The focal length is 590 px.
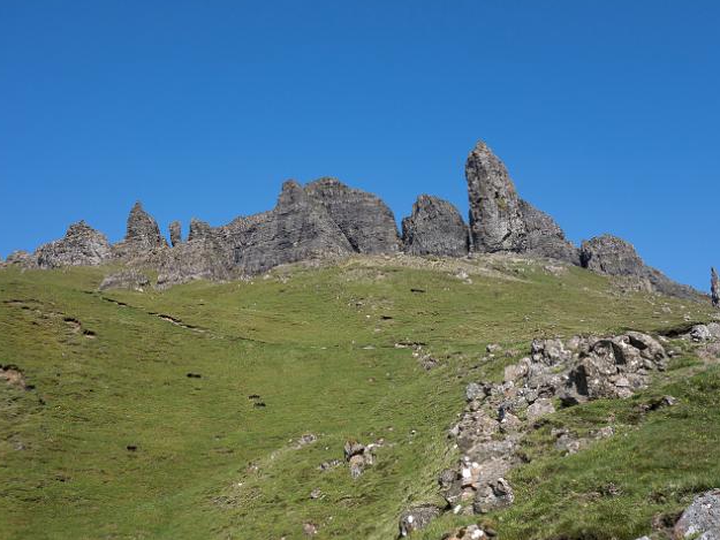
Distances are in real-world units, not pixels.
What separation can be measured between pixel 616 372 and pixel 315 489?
990 inches

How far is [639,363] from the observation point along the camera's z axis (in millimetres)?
36383

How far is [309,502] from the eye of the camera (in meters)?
45.6

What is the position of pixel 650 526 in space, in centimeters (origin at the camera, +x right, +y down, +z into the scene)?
(977, 867, 2009)

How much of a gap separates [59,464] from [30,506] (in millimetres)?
6904

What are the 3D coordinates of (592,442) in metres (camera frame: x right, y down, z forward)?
(11.21, 8.36, 28.74)

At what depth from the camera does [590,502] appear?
23.3 metres

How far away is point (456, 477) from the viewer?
31.3 metres

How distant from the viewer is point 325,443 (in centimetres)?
5780

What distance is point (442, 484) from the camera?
108 ft

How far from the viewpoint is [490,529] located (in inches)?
946

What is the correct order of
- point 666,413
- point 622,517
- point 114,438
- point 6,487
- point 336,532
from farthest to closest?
point 114,438 > point 6,487 > point 336,532 > point 666,413 > point 622,517

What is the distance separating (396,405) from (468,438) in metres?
33.7

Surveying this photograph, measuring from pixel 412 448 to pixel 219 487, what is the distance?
21.7m

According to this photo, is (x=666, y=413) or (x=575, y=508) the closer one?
(x=575, y=508)

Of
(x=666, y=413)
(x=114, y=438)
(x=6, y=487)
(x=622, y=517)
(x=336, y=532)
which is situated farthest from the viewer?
(x=114, y=438)

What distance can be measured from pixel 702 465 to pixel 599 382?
36.7 ft

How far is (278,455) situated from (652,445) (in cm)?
4026

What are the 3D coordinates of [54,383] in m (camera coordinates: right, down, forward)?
(-38.99, 14.59, 73.61)

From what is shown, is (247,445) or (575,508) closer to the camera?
(575,508)

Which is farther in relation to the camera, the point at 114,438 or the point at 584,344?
the point at 114,438

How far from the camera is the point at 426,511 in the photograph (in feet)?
96.2

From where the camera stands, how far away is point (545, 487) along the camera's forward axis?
25759 mm
